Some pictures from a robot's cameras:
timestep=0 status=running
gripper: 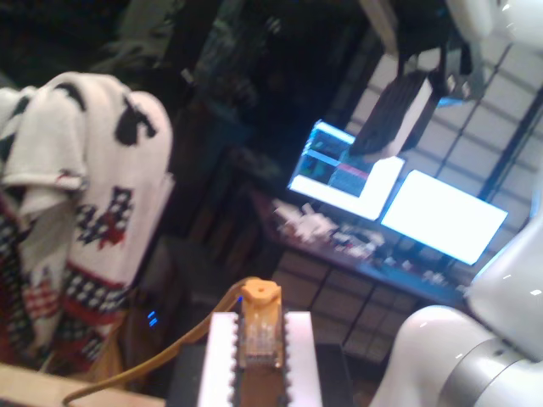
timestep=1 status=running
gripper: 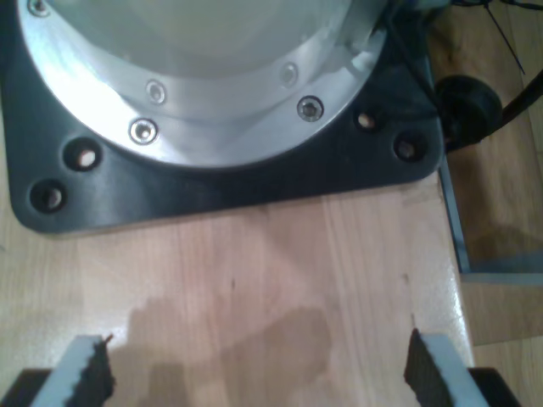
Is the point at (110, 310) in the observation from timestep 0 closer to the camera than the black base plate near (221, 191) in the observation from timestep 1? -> No.
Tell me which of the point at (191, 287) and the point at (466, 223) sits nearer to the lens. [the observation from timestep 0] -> The point at (191, 287).
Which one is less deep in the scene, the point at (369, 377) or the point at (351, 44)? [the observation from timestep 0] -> The point at (369, 377).
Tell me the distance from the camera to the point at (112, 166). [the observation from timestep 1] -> About 0.17m.
